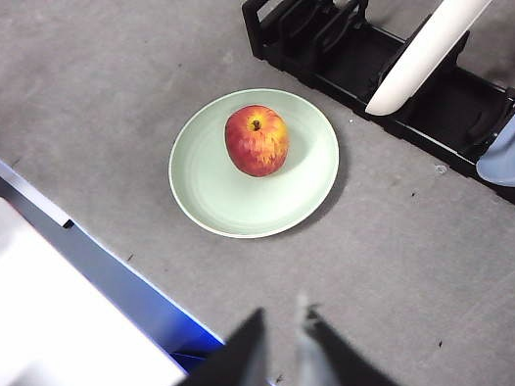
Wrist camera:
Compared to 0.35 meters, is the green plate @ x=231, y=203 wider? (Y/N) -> N.
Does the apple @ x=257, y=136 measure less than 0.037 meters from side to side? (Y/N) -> N.
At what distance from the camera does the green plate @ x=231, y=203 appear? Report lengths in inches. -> 20.3 inches.
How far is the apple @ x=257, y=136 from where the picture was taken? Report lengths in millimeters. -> 472 millimeters.
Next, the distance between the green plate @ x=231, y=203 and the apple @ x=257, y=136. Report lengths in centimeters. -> 8.8 centimeters.
